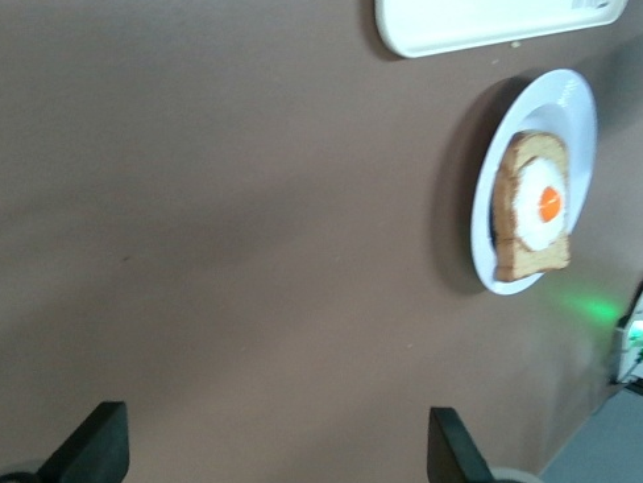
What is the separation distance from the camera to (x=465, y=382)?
1.926 feet

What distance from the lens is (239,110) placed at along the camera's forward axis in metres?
0.297

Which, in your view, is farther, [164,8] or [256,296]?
[256,296]

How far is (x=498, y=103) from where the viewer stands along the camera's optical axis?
47.0 cm

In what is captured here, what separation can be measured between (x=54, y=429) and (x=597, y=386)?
93.9cm

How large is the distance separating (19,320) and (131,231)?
0.070 metres

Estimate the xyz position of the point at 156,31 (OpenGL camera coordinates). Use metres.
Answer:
(-0.083, 0.106, -0.254)

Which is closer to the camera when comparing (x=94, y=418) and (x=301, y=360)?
(x=94, y=418)

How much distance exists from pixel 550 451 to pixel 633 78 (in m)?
0.602

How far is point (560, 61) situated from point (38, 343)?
52.7 centimetres

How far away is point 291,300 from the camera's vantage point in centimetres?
36.9

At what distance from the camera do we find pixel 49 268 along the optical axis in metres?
0.253

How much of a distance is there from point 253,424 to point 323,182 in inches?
7.33

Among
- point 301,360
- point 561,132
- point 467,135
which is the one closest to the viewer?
point 301,360

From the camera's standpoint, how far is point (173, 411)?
32.8cm

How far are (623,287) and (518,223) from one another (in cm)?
51.9

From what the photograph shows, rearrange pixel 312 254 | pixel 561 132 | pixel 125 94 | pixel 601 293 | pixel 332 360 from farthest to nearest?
pixel 601 293, pixel 561 132, pixel 332 360, pixel 312 254, pixel 125 94

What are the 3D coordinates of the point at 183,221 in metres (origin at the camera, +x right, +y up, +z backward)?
(-0.080, 0.012, -0.294)

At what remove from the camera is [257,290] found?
34.6cm

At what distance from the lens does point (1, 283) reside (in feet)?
0.787

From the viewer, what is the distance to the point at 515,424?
72.6 centimetres

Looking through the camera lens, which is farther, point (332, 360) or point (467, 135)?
point (467, 135)

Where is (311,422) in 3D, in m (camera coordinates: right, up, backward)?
(-0.008, -0.151, -0.425)
